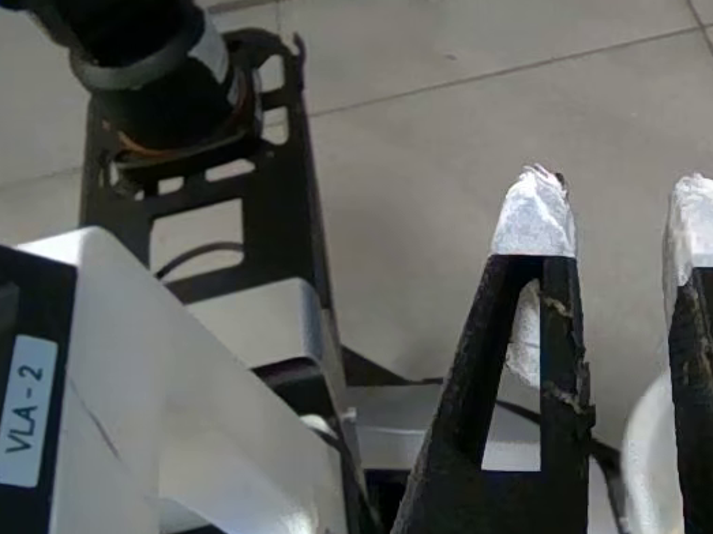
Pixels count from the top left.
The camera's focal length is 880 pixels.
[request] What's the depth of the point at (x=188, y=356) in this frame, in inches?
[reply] Roughly 13.5 inches.
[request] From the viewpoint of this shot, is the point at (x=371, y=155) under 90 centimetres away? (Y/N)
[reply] N.
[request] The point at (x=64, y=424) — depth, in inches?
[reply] It's 10.0 inches away.
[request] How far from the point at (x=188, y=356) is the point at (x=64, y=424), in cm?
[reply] About 9.2 centimetres, straight-line.
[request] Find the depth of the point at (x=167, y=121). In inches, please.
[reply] The point at (x=167, y=121) sits about 23.7 inches away.
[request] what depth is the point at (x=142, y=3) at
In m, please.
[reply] I'd say 0.526 metres.
